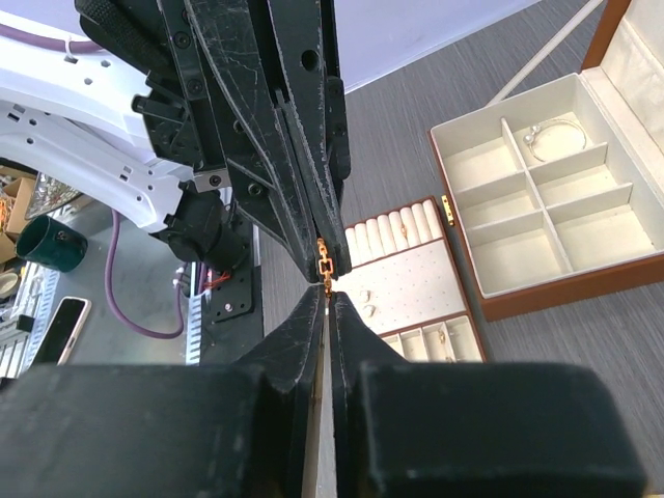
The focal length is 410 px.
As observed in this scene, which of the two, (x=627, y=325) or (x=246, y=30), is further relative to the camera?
(x=627, y=325)

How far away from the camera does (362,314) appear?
0.456m

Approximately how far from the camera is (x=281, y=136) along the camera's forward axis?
5.77 inches

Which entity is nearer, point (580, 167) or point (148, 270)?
point (580, 167)

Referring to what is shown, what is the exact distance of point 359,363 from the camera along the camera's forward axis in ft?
0.261

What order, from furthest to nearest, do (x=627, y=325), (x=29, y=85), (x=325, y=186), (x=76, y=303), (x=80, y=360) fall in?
(x=76, y=303), (x=80, y=360), (x=627, y=325), (x=29, y=85), (x=325, y=186)

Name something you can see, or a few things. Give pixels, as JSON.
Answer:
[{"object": "thin silver hoop bracelet", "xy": [555, 135]}]

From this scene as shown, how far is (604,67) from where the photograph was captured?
1.380ft

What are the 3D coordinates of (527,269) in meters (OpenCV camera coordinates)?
(0.201, 0.021, 0.419)

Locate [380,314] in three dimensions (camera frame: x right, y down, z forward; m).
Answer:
(0.051, 0.073, 0.448)

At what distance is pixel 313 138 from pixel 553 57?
20.80 inches

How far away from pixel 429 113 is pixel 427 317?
30.8 cm

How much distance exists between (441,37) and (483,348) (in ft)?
1.650

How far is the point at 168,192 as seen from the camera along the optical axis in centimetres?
46.7

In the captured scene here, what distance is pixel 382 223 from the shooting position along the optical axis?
19.74 inches

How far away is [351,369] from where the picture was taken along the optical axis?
3.02 inches

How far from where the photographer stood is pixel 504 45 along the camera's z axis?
0.574 metres
